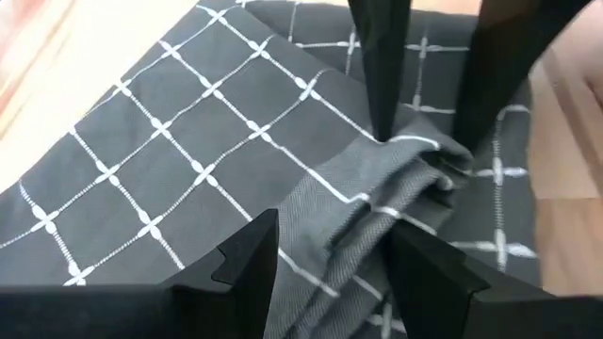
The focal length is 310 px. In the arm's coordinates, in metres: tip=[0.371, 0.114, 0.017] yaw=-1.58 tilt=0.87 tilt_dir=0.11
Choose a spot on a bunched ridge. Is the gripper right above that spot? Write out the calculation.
Bunched ridge: at (363, 217)
Where the gripper would land: (331, 222)
Gap right in the picture ≈ 0.011 m
Gap up in the picture ≈ 0.002 m
Picture right, in the arm's axes = (cos(yaw), sin(yaw)) = (cos(-1.58), sin(-1.58)) = (-0.009, -1.000)
Picture up, in the arm's axes = (-sin(yaw), cos(yaw)) = (1.000, -0.009)
Move = gap right · picture right + gap up · picture up = 0.011 · (-0.009, -1.000) + 0.002 · (1.000, -0.009) = (0.002, -0.011) m
New position = tip + move = (0.371, 0.114) + (0.002, -0.011) = (0.373, 0.103) m
Length of the move = √(0.002² + (-0.011)²) = 0.011 m
Lined up (within 0.02 m)? 0.011 < 0.02, so yes
